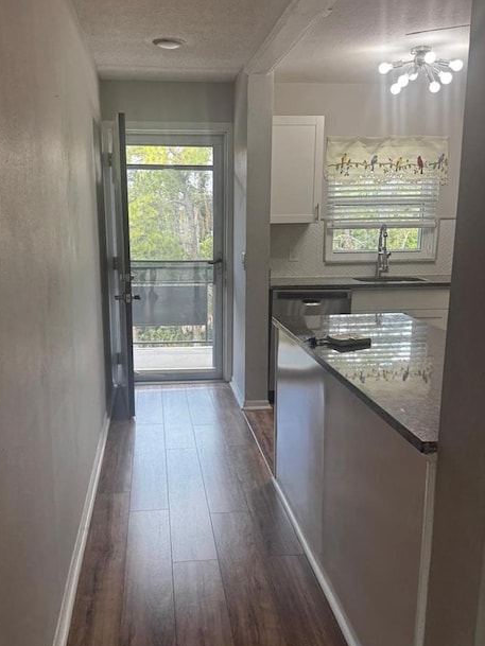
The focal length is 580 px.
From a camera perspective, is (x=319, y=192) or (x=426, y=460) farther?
(x=319, y=192)

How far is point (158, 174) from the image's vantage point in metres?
4.77

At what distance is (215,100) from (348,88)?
107 centimetres

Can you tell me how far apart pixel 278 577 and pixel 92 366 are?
5.28 ft

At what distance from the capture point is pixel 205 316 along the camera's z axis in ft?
16.6

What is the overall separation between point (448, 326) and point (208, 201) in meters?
3.80

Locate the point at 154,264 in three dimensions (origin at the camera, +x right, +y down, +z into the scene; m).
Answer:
(-0.74, -0.49, 4.88)

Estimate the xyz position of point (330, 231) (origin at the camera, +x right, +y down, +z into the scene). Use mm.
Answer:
(728, -753, 4927)

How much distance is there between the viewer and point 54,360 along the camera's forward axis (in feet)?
6.53

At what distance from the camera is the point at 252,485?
10.1ft

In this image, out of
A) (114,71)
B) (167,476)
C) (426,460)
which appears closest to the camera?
(426,460)

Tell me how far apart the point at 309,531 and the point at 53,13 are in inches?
89.2

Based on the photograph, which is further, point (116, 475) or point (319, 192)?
point (319, 192)

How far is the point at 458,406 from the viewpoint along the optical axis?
125cm

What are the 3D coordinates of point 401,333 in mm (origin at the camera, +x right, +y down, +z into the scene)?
(688, 49, 2566)

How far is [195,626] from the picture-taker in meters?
2.00

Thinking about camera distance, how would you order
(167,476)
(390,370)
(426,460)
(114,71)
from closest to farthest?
1. (426,460)
2. (390,370)
3. (167,476)
4. (114,71)

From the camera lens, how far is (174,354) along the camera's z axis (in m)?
5.07

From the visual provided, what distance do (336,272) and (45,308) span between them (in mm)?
3456

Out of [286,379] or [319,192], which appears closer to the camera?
[286,379]

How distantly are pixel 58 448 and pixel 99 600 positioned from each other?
2.06 feet

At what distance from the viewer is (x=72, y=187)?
2.65 meters

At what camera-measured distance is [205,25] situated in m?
3.13
